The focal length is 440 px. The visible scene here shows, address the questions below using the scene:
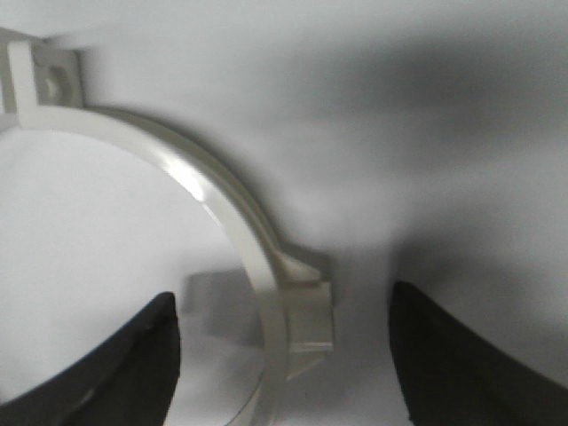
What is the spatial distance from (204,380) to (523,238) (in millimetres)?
101

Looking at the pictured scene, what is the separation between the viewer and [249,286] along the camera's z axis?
12.8 centimetres

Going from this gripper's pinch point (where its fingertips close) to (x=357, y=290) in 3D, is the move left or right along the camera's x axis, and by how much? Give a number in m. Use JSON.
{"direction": "right", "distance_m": 0.019}

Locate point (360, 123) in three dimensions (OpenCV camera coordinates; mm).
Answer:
(21, -21, 117)

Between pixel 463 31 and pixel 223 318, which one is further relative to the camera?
pixel 223 318

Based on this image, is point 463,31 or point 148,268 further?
point 148,268

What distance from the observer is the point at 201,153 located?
11.8 centimetres

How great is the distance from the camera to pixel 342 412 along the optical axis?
132mm

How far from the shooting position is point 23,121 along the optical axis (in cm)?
10.8

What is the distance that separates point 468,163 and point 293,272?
5.4 cm

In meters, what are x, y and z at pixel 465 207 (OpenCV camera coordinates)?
(0.050, 0.001, 0.118)

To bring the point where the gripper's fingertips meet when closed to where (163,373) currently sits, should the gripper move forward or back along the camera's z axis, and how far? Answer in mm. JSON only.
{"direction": "back", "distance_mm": 18}

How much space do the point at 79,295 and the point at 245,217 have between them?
63 millimetres

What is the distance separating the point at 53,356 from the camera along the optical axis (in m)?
0.140

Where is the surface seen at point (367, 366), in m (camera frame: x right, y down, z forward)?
(0.025, 0.048, 0.129)

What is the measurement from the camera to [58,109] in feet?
0.349

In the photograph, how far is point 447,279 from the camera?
0.122 meters

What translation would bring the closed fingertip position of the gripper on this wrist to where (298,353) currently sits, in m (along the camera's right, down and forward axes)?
(0.002, 0.009, 0.002)

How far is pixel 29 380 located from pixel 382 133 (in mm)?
134

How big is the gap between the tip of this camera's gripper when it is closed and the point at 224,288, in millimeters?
24

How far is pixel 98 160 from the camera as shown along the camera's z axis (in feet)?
0.417

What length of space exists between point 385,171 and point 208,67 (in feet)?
0.183

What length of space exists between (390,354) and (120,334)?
76 mm

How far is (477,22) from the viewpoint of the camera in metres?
0.110
